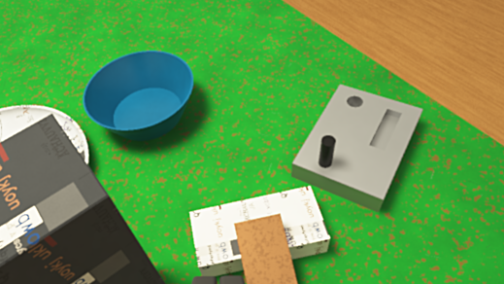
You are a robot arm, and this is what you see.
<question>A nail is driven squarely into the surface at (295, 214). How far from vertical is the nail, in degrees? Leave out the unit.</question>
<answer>0</answer>
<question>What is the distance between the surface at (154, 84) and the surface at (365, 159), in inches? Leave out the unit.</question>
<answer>11</answer>
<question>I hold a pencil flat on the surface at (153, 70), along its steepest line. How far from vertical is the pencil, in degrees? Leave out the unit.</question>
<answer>26</answer>
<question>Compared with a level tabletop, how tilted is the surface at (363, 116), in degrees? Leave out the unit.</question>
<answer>0</answer>
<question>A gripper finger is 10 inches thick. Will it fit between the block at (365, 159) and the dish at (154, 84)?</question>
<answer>no</answer>
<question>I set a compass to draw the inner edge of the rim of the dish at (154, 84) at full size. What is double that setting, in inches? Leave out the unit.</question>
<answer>5</answer>
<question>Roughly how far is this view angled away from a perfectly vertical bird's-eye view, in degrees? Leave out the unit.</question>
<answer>39</answer>
